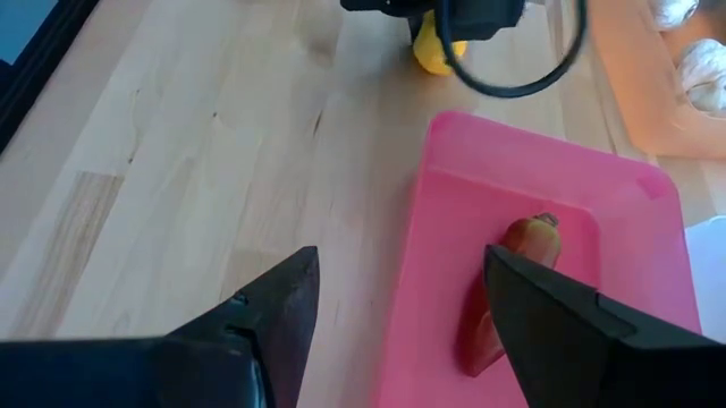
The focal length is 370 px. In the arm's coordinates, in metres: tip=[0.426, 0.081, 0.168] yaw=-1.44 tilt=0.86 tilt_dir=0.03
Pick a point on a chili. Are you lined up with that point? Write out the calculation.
Chili: at (530, 240)
Spot straight below the gripper: (348, 342)
Error right in the image ≈ 0.128 m
Error up in the image ≈ 0.067 m
Image right, in the arm's axes = (cos(yaw), sin(yaw)) = (cos(-1.44), sin(-1.44)) = (0.130, -0.991)
Image up, in the arm's axes = (-sin(yaw), cos(yaw)) = (0.991, 0.130)
Move = error right × image right + error up × image up = 0.128 × (0.130, -0.991) + 0.067 × (0.991, 0.130) = (0.083, -0.118) m
Target = tip + move = (0.426, 0.081) + (0.083, -0.118) = (0.509, -0.037) m
Distance to move = √(0.083² + (-0.118)²) = 0.144 m
Lined up (within 0.02 m)? 0.144 ≥ 0.02, so no
